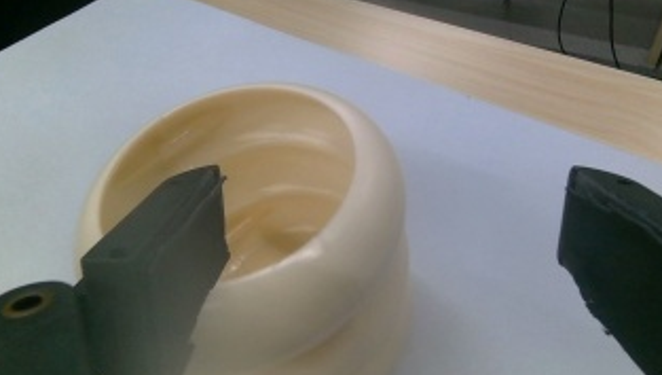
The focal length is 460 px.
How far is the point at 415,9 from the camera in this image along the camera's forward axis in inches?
65.07

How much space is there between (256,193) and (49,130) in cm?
21.9

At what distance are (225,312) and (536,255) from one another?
15.5 cm

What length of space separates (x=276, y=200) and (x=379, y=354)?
0.08m

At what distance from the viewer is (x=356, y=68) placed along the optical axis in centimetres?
32.5

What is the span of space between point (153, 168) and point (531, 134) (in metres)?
0.20

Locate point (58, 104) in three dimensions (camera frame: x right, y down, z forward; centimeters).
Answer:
(-20.6, -6.3, 35.1)

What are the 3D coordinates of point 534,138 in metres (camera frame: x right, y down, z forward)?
(0.117, -0.028, 0.258)

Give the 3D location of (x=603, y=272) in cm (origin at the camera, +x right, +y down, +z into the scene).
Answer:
(4.9, 1.5, 8.0)

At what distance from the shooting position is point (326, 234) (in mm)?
121

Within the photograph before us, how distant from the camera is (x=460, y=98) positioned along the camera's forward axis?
28.9 cm

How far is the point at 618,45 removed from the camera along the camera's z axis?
53.02 inches

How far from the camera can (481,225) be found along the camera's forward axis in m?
0.23

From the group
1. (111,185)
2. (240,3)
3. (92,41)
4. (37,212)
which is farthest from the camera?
(240,3)

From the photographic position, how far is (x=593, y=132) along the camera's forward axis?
28.4 centimetres

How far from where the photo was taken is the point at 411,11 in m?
1.65

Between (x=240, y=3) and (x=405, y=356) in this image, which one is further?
(x=240, y=3)

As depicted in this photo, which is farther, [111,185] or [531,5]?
[531,5]

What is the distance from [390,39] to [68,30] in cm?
29.9

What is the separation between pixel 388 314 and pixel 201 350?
6.1 centimetres

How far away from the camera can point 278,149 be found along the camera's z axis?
0.596ft

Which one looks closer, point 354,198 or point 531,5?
point 354,198

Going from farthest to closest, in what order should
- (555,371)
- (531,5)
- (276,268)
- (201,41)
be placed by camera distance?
(531,5)
(201,41)
(555,371)
(276,268)
